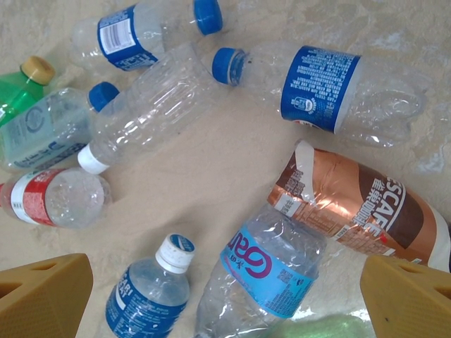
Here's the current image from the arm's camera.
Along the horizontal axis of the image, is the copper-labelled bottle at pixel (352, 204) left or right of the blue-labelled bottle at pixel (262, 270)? right
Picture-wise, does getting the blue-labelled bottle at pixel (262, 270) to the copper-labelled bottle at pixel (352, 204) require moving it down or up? up
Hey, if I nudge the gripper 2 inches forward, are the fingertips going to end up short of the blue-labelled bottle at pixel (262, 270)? yes
